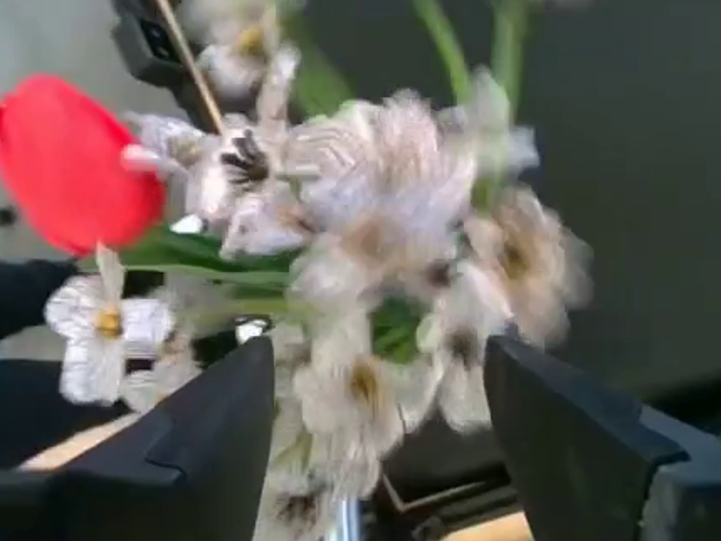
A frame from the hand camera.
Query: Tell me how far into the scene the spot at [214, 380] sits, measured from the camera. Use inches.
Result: 3.2in
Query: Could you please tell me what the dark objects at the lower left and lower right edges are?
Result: The gripper's fingers
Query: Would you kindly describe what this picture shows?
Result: A blurry close-up shows a bunch of white flowers with green stems and a red petal-like shape on the left, with two dark gripper fingers reaching in from the bottom.
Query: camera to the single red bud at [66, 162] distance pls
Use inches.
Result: 5.0in
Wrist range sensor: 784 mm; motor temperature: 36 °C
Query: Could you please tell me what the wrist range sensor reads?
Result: 784 mm
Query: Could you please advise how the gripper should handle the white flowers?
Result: Gently, by the stems
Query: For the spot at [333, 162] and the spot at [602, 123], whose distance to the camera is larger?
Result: The spot at [602, 123]
